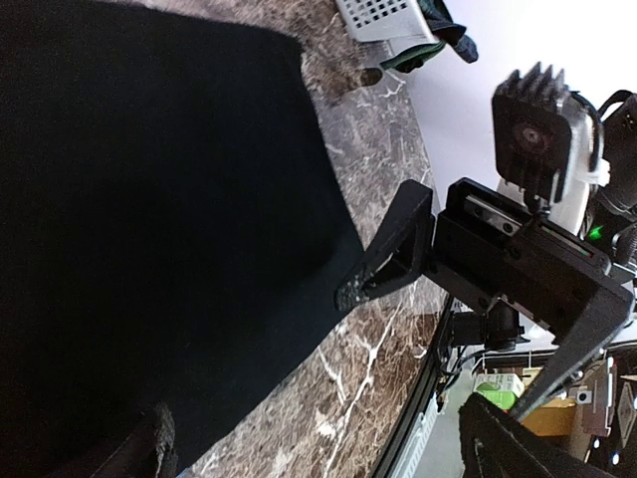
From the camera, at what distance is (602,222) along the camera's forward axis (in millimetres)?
189

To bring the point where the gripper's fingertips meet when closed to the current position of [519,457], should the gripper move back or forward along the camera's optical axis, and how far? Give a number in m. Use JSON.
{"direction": "back", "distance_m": 0.034}

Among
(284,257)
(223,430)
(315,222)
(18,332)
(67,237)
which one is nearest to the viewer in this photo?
(18,332)

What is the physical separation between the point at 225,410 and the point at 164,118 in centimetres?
16.1

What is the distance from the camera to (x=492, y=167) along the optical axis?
0.63 m

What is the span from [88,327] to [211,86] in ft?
0.49

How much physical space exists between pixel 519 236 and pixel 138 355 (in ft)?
0.61

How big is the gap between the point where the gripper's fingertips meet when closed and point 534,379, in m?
0.09

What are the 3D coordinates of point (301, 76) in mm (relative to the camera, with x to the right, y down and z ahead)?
(-7, -139, 267)

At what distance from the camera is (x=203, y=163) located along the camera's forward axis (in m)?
0.18

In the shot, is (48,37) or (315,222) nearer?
(48,37)

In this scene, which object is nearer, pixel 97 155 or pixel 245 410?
pixel 97 155

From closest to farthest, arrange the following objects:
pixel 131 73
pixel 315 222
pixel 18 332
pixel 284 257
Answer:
1. pixel 18 332
2. pixel 131 73
3. pixel 284 257
4. pixel 315 222

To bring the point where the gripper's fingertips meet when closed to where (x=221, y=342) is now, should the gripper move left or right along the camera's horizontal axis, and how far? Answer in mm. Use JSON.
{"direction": "left", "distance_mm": 50}

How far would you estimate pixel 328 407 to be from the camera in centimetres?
26.0

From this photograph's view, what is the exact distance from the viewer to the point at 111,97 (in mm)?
132

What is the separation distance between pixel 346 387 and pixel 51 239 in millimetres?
260

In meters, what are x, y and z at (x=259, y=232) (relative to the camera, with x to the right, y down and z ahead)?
(-0.031, -0.005, 0.210)

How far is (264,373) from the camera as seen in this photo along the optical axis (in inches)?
7.82

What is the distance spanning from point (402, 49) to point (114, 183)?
0.47 metres

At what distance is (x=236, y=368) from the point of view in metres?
0.18

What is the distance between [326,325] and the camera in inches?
10.33

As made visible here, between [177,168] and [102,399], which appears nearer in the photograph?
[102,399]

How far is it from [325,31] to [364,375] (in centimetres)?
38.2

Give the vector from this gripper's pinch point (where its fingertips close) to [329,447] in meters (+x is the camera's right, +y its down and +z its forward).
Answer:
(0.015, 0.121, 0.160)

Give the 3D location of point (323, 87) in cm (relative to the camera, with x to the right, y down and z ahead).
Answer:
(1.4, -15.6, 32.5)

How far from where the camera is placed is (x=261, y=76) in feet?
0.74
